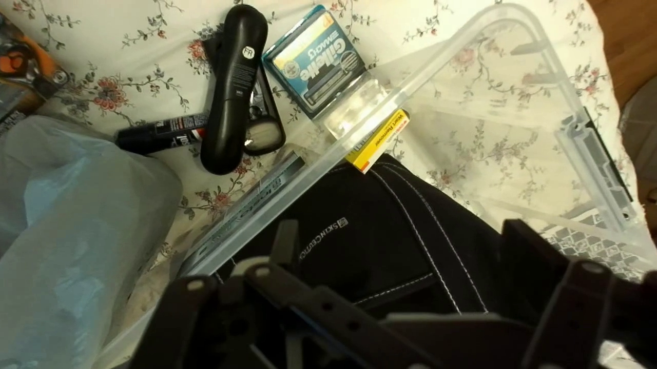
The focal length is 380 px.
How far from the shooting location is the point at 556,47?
566 mm

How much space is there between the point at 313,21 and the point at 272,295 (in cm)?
40.4

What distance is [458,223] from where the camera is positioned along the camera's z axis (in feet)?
1.322

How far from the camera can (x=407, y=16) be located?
497mm

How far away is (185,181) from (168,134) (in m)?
0.075

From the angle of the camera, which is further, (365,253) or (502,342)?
(365,253)

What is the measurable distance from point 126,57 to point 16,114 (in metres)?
0.128

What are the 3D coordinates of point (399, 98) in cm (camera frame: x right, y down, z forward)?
(4.7, -6.2, 26.2)

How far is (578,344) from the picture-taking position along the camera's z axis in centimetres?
7.7

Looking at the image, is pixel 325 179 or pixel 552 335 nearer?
pixel 552 335

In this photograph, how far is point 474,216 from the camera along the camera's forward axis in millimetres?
420

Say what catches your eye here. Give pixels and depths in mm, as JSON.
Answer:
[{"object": "Gillette pack", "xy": [317, 61], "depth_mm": 455}, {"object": "black shaver", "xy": [233, 92], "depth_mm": 431}, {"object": "small yellow box", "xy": [378, 141], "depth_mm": 464}]

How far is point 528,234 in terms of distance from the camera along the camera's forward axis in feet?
0.455

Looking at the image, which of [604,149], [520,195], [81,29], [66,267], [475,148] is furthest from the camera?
[520,195]

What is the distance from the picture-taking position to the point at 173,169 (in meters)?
0.490

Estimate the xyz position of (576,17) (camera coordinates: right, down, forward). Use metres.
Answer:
(0.368, -0.255, 0.565)

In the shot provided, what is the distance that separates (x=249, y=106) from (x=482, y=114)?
1.129 feet

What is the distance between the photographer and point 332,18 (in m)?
0.443
